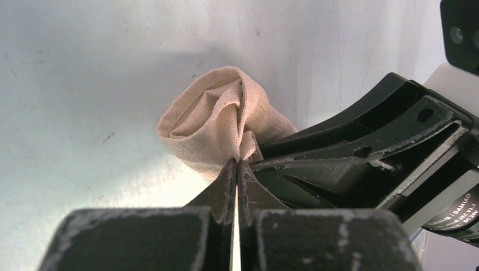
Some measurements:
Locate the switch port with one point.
not in frame

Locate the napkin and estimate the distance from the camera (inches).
(x=211, y=121), 5.3 inches

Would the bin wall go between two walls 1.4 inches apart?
can't see any bin wall

